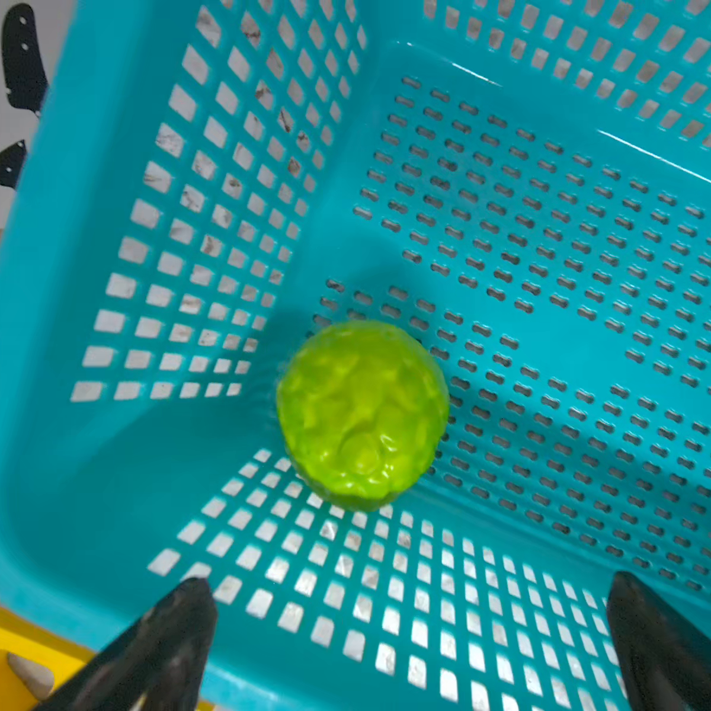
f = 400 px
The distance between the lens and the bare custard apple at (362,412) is 0.140 metres.
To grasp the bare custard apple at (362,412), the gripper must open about 0.063 metres.
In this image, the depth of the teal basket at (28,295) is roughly 0.099 metres.
